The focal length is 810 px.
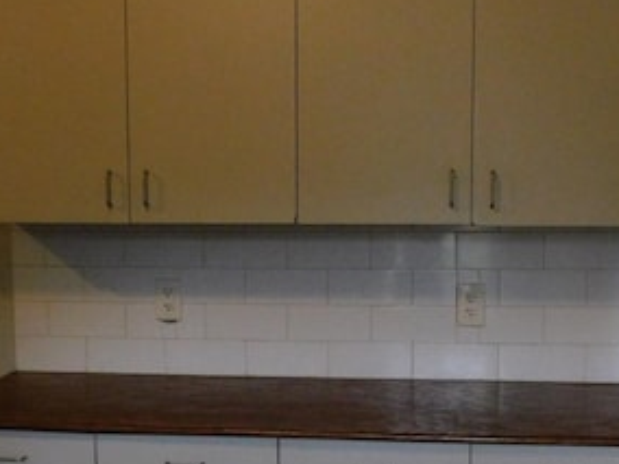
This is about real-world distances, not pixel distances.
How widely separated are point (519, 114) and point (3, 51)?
1435mm

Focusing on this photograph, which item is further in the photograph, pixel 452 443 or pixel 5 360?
pixel 5 360

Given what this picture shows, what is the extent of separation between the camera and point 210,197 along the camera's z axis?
224 centimetres

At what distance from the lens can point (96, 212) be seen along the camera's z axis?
89.6 inches

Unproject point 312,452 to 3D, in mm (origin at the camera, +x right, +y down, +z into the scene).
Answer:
(8, 560, 2023)

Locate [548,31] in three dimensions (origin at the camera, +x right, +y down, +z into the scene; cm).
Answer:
(62, -52, 215)

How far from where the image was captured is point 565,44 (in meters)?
2.14

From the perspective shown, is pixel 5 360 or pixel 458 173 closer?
pixel 458 173

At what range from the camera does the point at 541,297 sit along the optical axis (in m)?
2.49

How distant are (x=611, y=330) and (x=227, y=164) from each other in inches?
50.1

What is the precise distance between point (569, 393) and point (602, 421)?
0.29 m

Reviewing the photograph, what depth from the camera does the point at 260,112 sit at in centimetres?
222

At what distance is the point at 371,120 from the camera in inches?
86.2

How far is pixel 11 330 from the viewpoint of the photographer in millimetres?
2662

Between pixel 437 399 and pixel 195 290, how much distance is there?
33.2 inches

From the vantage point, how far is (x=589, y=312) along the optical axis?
2.48 m

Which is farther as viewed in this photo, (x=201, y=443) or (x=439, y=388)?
(x=439, y=388)

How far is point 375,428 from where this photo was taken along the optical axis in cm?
202

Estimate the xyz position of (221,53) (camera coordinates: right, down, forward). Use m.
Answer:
(-0.24, -0.49, 2.22)

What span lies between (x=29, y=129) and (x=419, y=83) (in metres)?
1.10

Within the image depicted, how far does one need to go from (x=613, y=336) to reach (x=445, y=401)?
599mm
